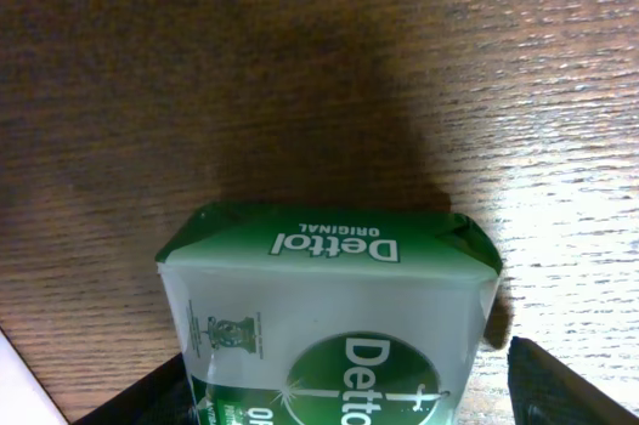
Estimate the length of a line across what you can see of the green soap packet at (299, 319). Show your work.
Actual span ≈ 5.0 cm
Endpoints: (174, 319), (485, 319)
Apparent span = 485 - 174 = 311 px
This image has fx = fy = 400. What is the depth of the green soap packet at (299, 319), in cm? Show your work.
Distance from the camera = focal length · actual span / apparent span = 400 · 5.0 / 311 = 6.4 cm
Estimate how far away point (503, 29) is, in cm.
6.9
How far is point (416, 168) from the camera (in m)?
0.080
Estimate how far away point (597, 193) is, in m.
0.082
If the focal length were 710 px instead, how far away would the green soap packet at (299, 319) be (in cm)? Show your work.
Distance from the camera = focal length · actual span / apparent span = 710 · 5.0 / 311 = 11.4 cm
